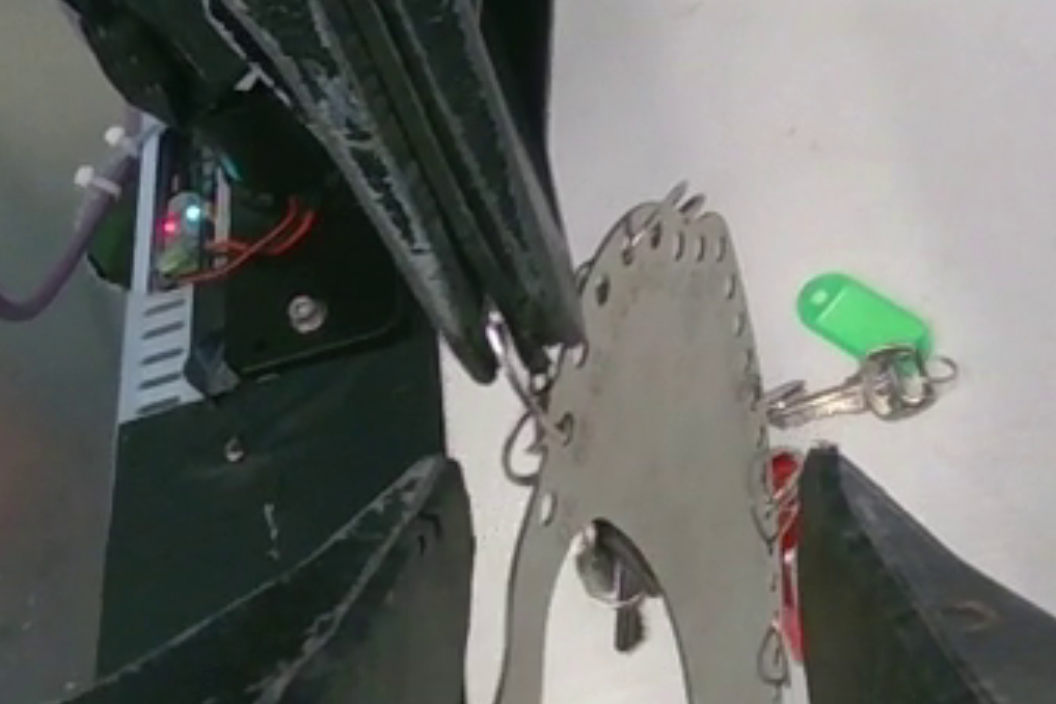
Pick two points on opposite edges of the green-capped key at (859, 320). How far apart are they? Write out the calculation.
Physical span ≈ 4.1 cm
Edges: (802, 287), (907, 348)
Span in pixels = √((907 - 802)² + (348 - 287)²) = 121 px
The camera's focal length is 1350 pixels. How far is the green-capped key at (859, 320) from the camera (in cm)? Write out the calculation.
Distance = focal length × physical span / span in pixels = 1350 × 4.1 / 121 = 45.7 cm
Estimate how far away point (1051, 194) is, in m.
0.447
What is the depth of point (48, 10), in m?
0.647
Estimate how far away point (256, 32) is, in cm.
14.2
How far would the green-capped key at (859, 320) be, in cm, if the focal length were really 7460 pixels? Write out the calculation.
Distance = focal length × physical span / span in pixels = 7460 × 4.1 / 121 = 252.8 cm
